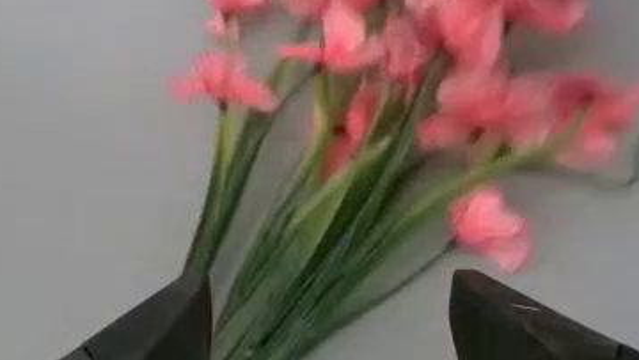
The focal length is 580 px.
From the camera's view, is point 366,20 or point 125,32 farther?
point 125,32

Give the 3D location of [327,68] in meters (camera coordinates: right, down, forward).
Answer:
(0.003, -0.040, 0.207)

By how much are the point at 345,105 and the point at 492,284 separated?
0.402 ft

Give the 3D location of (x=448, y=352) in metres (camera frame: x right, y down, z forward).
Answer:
(0.042, 0.057, 0.188)

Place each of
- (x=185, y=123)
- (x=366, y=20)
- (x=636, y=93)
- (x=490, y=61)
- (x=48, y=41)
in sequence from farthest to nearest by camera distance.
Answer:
(x=48, y=41), (x=185, y=123), (x=366, y=20), (x=636, y=93), (x=490, y=61)

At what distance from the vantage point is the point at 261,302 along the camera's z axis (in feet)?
0.67

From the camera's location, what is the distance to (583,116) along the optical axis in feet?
0.61

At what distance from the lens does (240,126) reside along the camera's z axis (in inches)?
8.87

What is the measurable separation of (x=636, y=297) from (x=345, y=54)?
120 millimetres

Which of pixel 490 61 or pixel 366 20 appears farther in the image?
pixel 366 20

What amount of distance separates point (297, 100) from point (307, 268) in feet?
0.21

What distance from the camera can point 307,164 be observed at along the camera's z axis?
0.21 metres

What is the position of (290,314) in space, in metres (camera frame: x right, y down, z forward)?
(-0.011, 0.048, 0.200)

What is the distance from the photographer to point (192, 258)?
22.5cm

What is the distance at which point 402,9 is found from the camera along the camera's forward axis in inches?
7.50

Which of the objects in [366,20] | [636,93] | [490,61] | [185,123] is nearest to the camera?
[490,61]

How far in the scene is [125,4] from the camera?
0.28 m

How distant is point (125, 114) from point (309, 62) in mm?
97

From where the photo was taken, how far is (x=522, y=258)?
18.9cm

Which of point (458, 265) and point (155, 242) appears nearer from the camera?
point (458, 265)

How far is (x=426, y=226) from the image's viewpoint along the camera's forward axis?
0.20 m

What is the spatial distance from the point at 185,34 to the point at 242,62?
1.60 inches

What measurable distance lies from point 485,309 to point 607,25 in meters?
0.15
